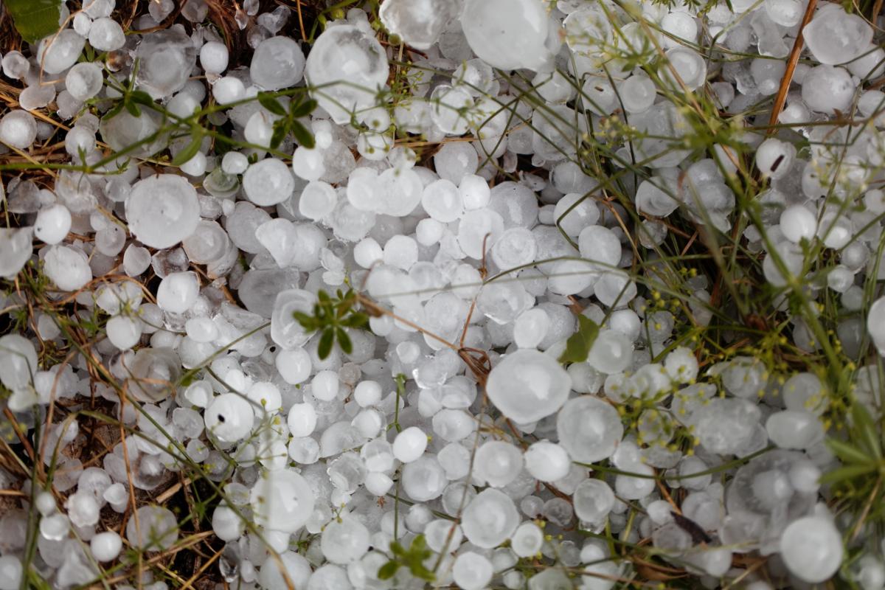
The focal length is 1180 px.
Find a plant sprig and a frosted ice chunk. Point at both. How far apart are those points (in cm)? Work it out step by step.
Plant sprig: at (332, 320), depth ≈ 30.6 cm
Frosted ice chunk: at (346, 70), depth ≈ 33.6 cm
Difference in the image plane ≈ 7.1 cm
Depth difference = 33.6 - 30.6 = 3.0 cm
Distance = √(difference in the image plane² + depth difference²) = √(7.1² + 3.0²) = 7.7 cm
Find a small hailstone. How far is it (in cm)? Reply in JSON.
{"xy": [811, 549], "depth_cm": 29.9}
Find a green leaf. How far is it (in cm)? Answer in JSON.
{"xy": [846, 473], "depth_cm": 29.0}
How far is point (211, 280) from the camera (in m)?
0.374
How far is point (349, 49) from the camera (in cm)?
33.5
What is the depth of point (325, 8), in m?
0.376
